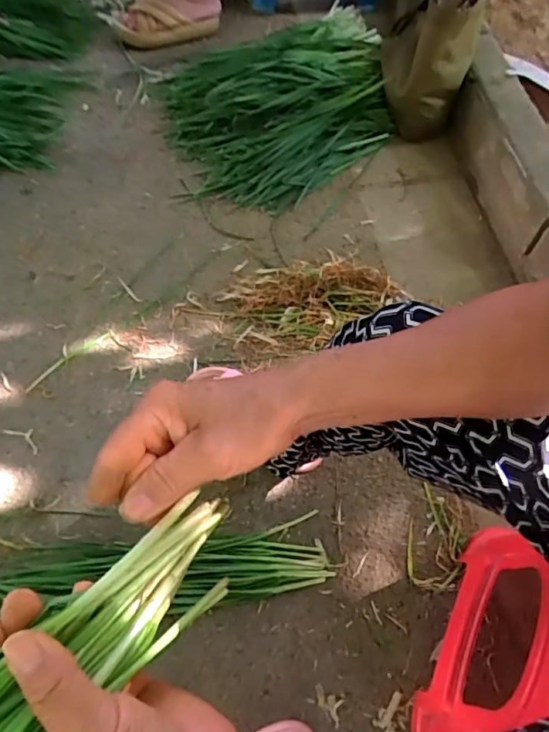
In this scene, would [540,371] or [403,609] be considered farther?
[403,609]

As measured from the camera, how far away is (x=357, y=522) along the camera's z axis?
0.717 m

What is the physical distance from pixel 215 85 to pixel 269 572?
1.039 meters

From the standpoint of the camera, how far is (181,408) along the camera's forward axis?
0.869 ft

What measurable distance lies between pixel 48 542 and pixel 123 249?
0.534m

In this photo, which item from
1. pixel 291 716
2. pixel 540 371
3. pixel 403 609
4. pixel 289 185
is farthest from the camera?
pixel 289 185

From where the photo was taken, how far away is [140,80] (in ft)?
4.155

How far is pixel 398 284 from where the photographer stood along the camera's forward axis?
2.878 ft

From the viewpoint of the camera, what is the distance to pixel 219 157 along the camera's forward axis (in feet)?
3.571

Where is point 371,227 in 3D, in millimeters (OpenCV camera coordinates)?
(193, -272, 1012)

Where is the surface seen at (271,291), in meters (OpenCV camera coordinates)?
(-0.004, -0.127, 0.890)

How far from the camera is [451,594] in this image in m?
0.665

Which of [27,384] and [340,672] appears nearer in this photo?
[340,672]

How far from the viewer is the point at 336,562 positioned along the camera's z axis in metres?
0.688

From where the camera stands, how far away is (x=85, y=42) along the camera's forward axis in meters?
1.330

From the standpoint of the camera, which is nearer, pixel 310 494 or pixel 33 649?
pixel 33 649

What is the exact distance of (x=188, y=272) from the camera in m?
0.948

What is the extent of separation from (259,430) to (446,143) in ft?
3.337

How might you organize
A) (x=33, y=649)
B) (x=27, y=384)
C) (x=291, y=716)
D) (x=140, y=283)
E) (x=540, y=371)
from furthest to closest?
1. (x=140, y=283)
2. (x=27, y=384)
3. (x=291, y=716)
4. (x=540, y=371)
5. (x=33, y=649)

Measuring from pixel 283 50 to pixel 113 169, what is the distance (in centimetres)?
47.8

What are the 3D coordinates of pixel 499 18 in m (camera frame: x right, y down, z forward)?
(0.622, -0.956, 1.431)

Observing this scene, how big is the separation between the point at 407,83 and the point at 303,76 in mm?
233

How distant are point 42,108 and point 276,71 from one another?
526 mm
